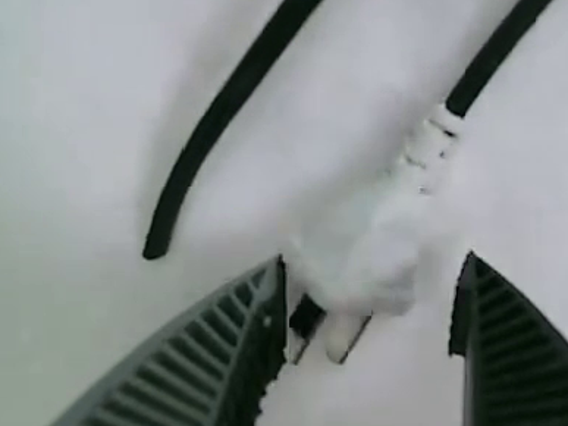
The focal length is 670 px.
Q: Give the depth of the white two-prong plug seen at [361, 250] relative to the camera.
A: The distance between the camera and the white two-prong plug seen at [361, 250] comes out to 14.3 centimetres.
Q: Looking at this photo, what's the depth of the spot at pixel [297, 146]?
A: Measured from the camera, the spot at pixel [297, 146] is 14.4 centimetres away.
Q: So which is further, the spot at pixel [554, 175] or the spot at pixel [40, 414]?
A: Comparing the spot at pixel [40, 414] and the spot at pixel [554, 175], the more distant object is the spot at pixel [40, 414].
